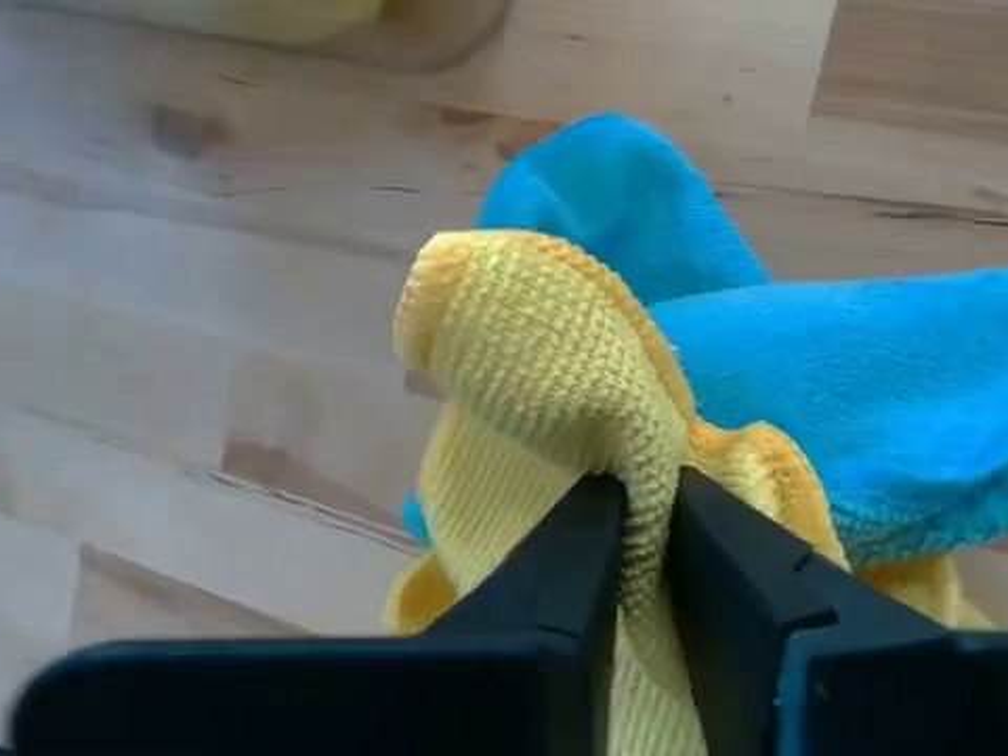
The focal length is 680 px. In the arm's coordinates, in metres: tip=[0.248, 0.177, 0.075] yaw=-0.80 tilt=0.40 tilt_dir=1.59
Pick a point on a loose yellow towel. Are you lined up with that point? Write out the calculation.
Loose yellow towel: at (532, 379)
Where the gripper would land: (713, 419)
Gap right in the image: about -0.015 m
Gap up in the image: about 0.019 m
Image right, in the arm's axes = (cos(yaw), sin(yaw)) = (cos(-0.80), sin(-0.80)) = (0.697, -0.717)
Image up, in the arm's axes = (-sin(yaw), cos(yaw)) = (0.717, 0.697)
Move = gap right * image right + gap up * image up = -0.015 * (0.697, -0.717) + 0.019 * (0.717, 0.697) = (0.003, 0.024) m
New position = tip + move = (0.248, 0.177) + (0.003, 0.024) = (0.251, 0.201) m
Length of the move = sqrt(0.003^2 + 0.024^2) = 0.024 m
Lined up (within 0.02 m)? 0.024 >= 0.02, so no
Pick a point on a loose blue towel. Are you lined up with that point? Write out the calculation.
Loose blue towel: at (908, 400)
Where the gripper would land: (713, 419)
Gap right in the image: about 0.047 m
Gap up in the image: about 0.010 m
Image right, in the arm's axes = (cos(yaw), sin(yaw)) = (cos(-0.80), sin(-0.80)) = (0.697, -0.717)
Image up, in the arm's axes = (-sin(yaw), cos(yaw)) = (0.717, 0.697)
Move = gap right * image right + gap up * image up = 0.047 * (0.697, -0.717) + 0.010 * (0.717, 0.697) = (0.040, -0.027) m
New position = tip + move = (0.248, 0.177) + (0.040, -0.027) = (0.288, 0.150) m
Length of the move = sqrt(0.040^2 + (-0.027)^2) = 0.048 m
Lined up (within 0.02 m)? 0.048 >= 0.02, so no
